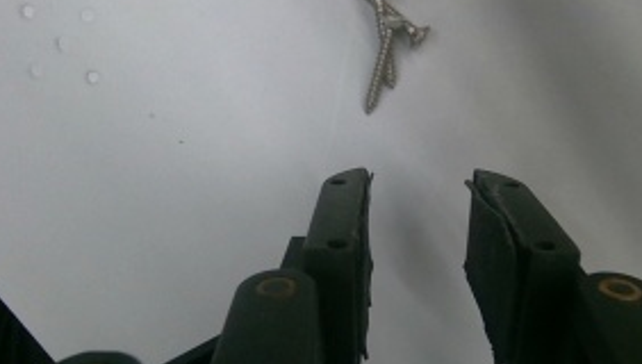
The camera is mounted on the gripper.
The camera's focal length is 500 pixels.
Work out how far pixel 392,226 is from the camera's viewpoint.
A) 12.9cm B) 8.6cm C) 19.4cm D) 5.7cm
A
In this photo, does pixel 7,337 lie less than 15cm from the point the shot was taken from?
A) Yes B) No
B
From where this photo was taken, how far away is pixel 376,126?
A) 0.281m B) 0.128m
B
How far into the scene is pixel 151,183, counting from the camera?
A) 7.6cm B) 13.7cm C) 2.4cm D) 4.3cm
B
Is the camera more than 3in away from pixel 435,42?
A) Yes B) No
A
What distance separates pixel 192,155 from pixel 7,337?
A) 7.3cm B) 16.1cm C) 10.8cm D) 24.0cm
B
